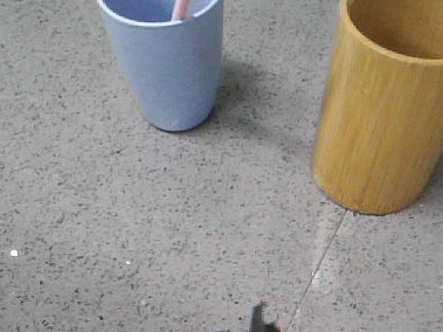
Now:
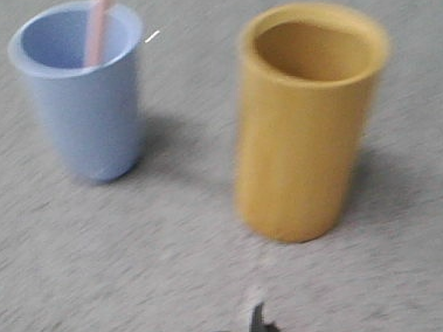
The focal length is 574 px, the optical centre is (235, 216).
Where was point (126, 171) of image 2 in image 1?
[202, 121]
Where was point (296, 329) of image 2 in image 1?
[370, 306]
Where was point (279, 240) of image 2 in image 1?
[358, 210]
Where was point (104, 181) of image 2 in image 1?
[179, 131]
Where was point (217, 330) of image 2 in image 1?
[290, 298]
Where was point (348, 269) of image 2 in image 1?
[429, 248]
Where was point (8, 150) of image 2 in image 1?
[85, 88]
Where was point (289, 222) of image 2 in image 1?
[373, 194]
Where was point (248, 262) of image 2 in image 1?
[324, 230]
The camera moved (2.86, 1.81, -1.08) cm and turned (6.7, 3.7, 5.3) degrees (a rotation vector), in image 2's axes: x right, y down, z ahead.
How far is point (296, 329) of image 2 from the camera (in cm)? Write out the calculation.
Same point in image 1: (370, 306)
Lens distortion: small
Without the rotation = (370, 306) rotated by (-6.7, -3.7, -5.3) degrees = (345, 363)
Parallax in x = 345 - 296 = 49 px
Pixels from centre = 345 - 235 = 110 px
Depth = (focal length × move right - pixels from centre × move ahead) / parallax = (574 × 2.86 - 110 × (-1.08)) / 49 = (1641.64 - (-118.8)) / 49 = 1760.44 / 49 = 35.9 cm
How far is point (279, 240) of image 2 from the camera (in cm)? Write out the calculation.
Same point in image 1: (358, 210)
Lens distortion: small
Without the rotation = (358, 210) rotated by (-6.7, -3.7, -5.3) degrees = (322, 267)
Parallax in x = 322 - 279 = 43 px
Pixels from centre = 322 - 235 = 87 px
Depth = (focal length × move right - pixels from centre × move ahead) / parallax = (574 × 2.86 - 87 × (-1.08)) / 43 = (1641.64 - (-93.96)) / 43 = 1735.6 / 43 = 40.4 cm
